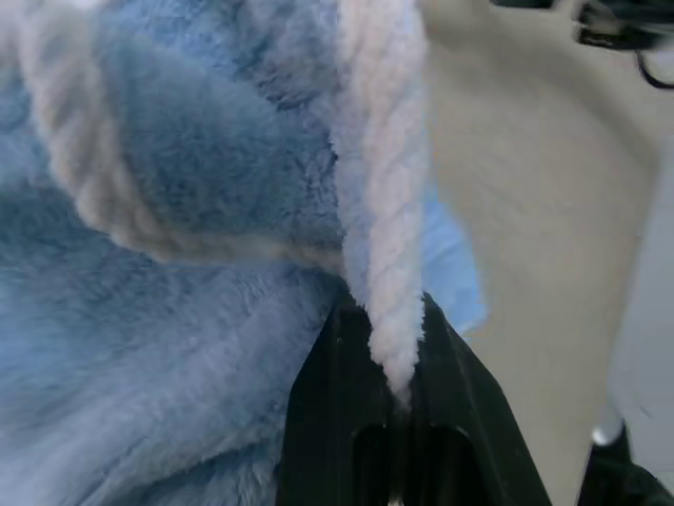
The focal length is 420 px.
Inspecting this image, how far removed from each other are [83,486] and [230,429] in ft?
0.091

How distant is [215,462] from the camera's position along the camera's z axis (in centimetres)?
7.7

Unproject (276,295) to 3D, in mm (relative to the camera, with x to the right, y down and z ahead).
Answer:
(-13, 8, 86)

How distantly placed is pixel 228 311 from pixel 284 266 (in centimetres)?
1.5

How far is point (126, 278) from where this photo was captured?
0.082 metres

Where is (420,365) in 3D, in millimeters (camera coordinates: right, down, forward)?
(13, 17, 65)

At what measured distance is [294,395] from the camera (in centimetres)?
6.2

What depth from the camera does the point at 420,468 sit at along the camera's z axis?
0.061 m

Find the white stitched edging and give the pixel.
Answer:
(383,212)

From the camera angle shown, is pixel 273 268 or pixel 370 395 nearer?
pixel 370 395

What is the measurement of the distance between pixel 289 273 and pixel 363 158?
0.031 metres

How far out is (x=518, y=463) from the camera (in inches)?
2.26

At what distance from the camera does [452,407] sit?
0.200ft

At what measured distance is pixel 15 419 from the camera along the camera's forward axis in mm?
79

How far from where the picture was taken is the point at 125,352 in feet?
0.271
